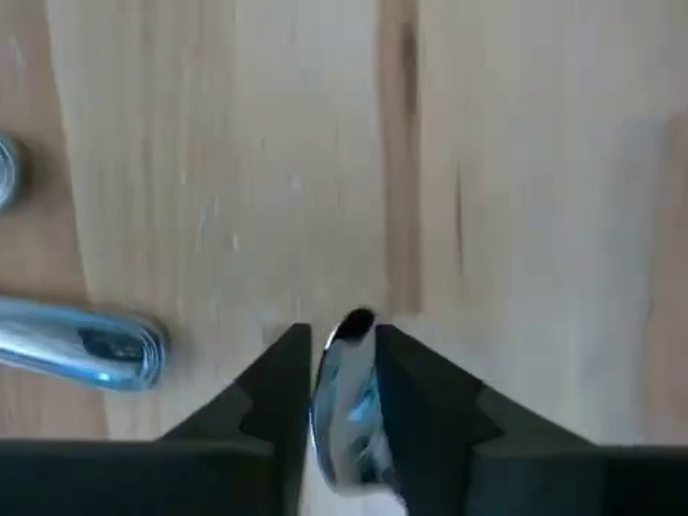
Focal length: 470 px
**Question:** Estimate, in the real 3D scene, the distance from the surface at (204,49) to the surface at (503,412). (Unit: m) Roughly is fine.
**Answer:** Approximately 0.10m.

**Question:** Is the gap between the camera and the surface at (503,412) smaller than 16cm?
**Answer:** yes

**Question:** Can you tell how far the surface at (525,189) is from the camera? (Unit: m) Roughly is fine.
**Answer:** The camera is 0.13m from the surface at (525,189).

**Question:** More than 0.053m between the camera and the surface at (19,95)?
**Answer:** yes

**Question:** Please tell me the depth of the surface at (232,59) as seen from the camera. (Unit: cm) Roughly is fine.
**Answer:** It's about 11cm away.

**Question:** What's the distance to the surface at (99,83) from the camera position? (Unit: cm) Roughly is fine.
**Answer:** The camera is 11cm from the surface at (99,83).

